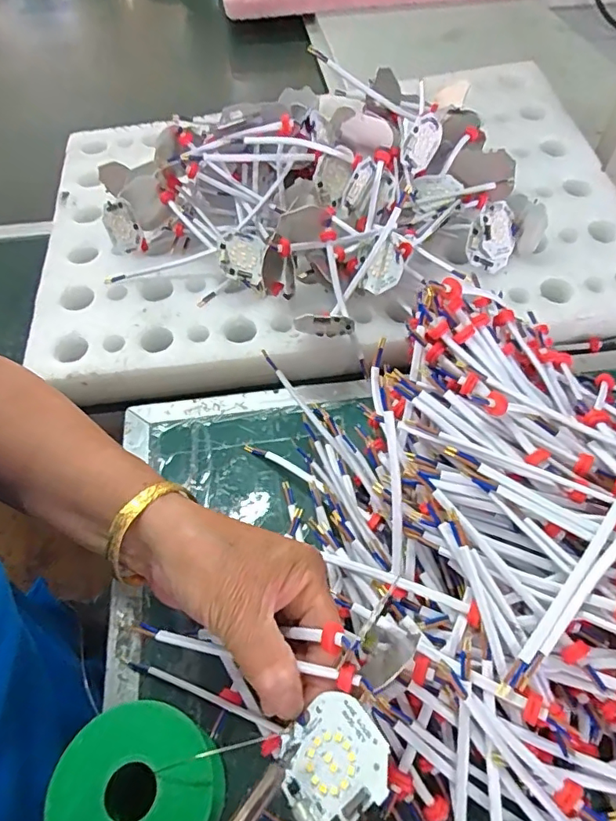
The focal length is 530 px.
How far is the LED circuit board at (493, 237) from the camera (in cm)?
46.5
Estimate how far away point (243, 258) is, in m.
0.448
